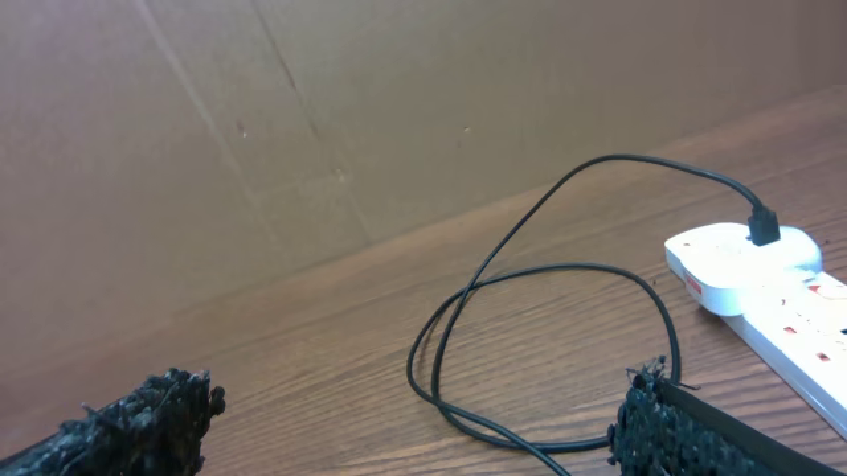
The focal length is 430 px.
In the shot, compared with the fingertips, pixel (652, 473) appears lower.
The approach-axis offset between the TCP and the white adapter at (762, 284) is 15.0 centimetres.
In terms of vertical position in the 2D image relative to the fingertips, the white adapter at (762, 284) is further up.
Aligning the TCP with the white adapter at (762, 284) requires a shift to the right.
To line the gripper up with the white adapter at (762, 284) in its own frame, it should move 20.5 centimetres to the right and 6.2 centimetres down.
